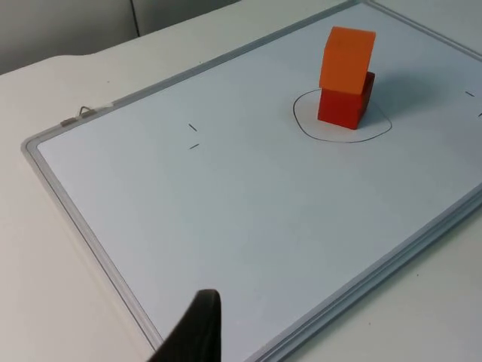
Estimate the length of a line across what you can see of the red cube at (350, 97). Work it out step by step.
Real span ≈ 5.8 cm
Edges: (322, 89), (367, 102)
Apparent span = √((367 - 322)² + (102 - 89)²) = 47 px
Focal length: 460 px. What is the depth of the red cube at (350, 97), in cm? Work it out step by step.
Depth = focal length · real span / apparent span = 460 · 5.8 / 47 = 56.8 cm
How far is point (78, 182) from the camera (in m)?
0.52
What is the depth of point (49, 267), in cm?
45.5
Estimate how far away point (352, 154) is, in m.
0.54
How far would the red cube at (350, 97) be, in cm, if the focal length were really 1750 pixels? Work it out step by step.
Depth = focal length · real span / apparent span = 1750 · 5.8 / 47 = 216.0 cm
